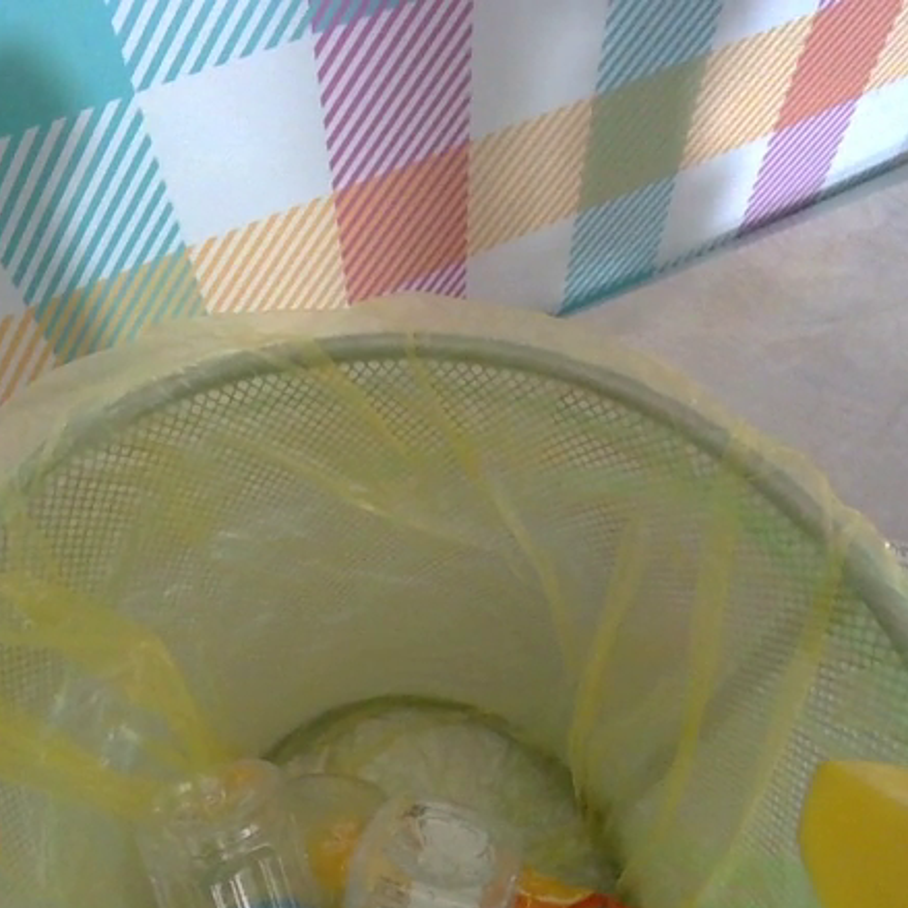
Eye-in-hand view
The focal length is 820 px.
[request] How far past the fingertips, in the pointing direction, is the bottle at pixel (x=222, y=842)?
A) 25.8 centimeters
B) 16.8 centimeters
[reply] B
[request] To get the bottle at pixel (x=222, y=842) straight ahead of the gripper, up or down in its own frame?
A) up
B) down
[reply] B
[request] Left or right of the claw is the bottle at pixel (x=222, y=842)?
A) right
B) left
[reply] B
